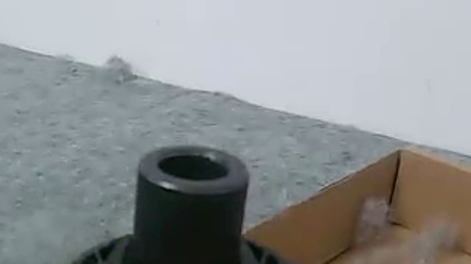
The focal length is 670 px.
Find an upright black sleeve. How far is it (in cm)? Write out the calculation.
Position in the image: (191, 251)
Opposite edges: (131, 255), (239, 263)
Apparent span = √((239 - 131)² + (263 - 255)²) = 108 px
True span ≈ 1.9 cm
Distance from the camera = focal length × true span / apparent span = 670 × 1.9 / 108 = 11.8 cm
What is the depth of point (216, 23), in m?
0.565
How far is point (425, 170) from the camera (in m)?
0.339
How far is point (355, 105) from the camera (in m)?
0.521
